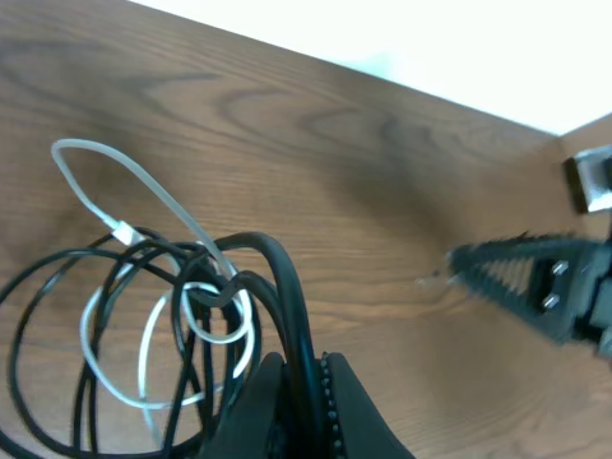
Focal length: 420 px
1. Please tell me the depth of the spot at pixel x=400, y=112 as seen from the camera. I need it in cm. Digits only.
62.4
2. Report the depth value at the spot at pixel x=334, y=426. I need it in cm. Digits only.
6.9
3. Check whether the distance from the camera to the spot at pixel x=606, y=163 is below 20 centimetres. (Y/N)
N
4. what depth is the spot at pixel x=578, y=221 at
I need it in cm. Digits only.
86.1
5. Seen from the camera, which is farther off, the spot at pixel x=471, y=65 or the spot at pixel x=383, y=381?
spot at pixel x=471, y=65
6. At what distance from the camera does the spot at pixel x=539, y=184 appear, in cm? Digits only.
81.0
7. Now find how far the spot at pixel x=334, y=426 is from the spot at pixel x=578, y=221. I need it in cm. Digits only.
97.5
